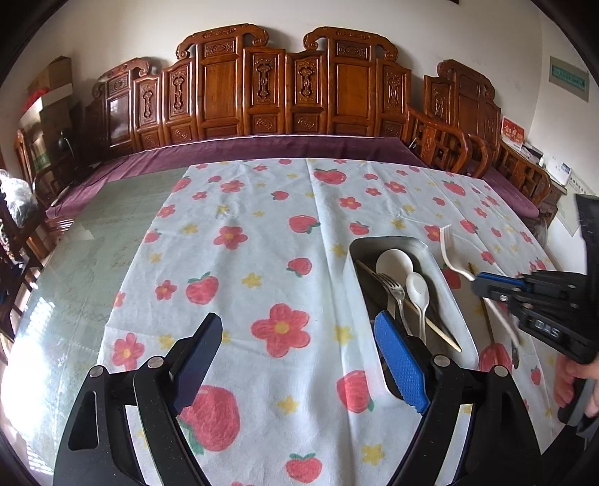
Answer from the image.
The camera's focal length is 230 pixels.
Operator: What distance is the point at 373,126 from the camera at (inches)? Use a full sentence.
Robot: Relative to the camera, the point at 373,126 sits at a depth of 42.8in.
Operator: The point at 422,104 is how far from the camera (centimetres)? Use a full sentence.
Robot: In this image, the depth of the point at 422,104 is roughly 102.2cm.
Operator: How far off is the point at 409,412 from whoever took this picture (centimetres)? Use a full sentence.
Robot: From where the picture was taken, the point at 409,412 is about 19.0cm away.
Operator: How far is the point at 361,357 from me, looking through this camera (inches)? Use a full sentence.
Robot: The camera sees the point at 361,357 at a depth of 9.4in.
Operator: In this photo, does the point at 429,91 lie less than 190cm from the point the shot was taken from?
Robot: yep
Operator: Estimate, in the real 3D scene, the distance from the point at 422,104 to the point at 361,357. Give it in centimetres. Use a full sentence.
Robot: Between the point at 422,104 and the point at 361,357, the distance is 145.4cm.
